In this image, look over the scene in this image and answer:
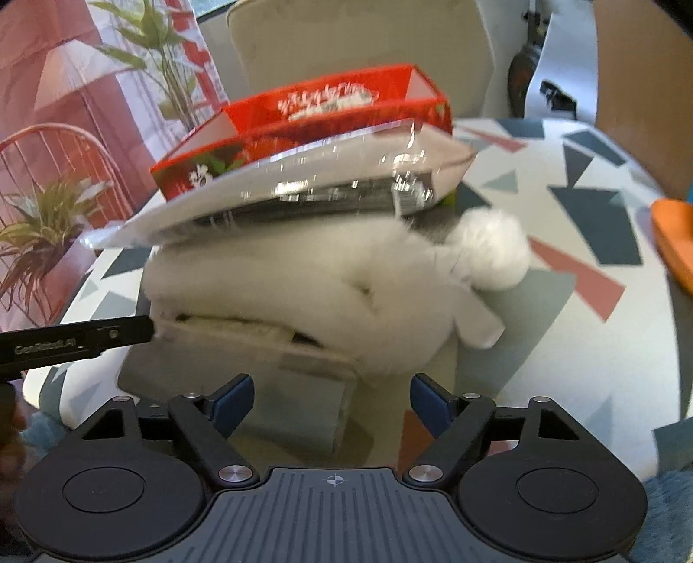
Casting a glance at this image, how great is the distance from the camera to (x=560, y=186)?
0.30 meters

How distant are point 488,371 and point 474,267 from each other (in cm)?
7.4

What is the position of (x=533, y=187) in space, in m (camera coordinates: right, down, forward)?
(0.238, -0.135, 0.308)

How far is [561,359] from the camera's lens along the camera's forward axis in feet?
0.59

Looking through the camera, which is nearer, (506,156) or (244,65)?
(506,156)

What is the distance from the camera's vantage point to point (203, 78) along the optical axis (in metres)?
0.72

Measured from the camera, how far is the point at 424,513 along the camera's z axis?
0.04 meters

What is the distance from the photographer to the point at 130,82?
19.42 inches

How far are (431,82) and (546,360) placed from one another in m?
0.28

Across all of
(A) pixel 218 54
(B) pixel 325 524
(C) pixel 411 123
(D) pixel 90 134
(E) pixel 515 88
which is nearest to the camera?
(B) pixel 325 524

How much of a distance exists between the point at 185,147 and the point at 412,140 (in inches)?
12.16

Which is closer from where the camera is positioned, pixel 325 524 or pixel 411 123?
pixel 325 524

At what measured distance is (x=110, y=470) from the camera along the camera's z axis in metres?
0.05

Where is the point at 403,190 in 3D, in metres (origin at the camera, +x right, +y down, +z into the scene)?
(0.040, -0.061, 0.167)

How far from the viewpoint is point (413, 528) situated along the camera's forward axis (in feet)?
0.14

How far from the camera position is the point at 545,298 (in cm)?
21.4

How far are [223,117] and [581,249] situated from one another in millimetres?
504

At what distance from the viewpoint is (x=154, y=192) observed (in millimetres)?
642

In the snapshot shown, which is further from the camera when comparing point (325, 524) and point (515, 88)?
point (515, 88)

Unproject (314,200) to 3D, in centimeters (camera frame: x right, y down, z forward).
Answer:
(-0.9, -5.8, 17.7)

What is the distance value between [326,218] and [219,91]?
917mm

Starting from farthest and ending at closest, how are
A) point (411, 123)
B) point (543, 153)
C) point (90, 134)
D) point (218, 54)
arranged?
point (218, 54) > point (90, 134) > point (543, 153) > point (411, 123)

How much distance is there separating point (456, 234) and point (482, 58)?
1.475ft
